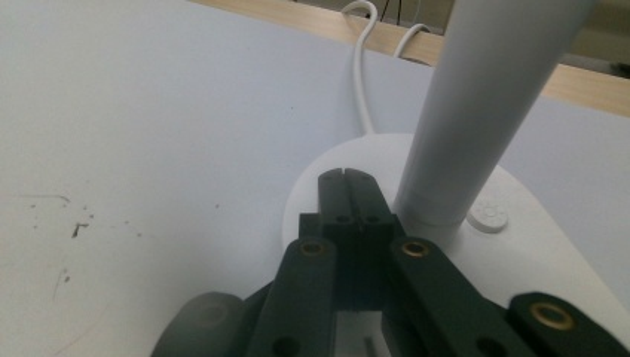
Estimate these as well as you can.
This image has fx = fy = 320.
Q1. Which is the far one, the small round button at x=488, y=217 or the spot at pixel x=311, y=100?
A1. The farther one is the spot at pixel x=311, y=100.

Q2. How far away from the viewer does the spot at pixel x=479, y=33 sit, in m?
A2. 0.059 m, roughly.

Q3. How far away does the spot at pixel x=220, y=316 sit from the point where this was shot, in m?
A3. I'd estimate 0.053 m.

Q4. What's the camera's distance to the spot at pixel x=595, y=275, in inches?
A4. About 4.1 in.

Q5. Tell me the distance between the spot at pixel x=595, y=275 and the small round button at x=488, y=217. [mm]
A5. Straight line: 35 mm.

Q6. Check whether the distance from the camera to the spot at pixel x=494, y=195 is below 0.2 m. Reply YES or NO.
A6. YES

